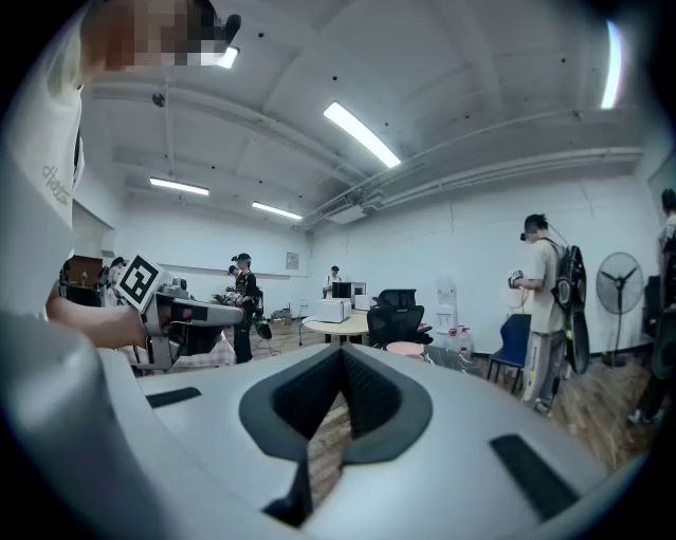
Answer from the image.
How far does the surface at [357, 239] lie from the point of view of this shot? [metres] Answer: 4.085 m.
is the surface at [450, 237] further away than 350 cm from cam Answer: No.
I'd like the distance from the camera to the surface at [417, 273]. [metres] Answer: 2.803 m.
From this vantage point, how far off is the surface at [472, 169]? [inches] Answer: 64.6 in.
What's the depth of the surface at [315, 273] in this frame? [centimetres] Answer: 535.8 cm.
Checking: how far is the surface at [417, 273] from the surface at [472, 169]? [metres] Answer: 1.937 m.
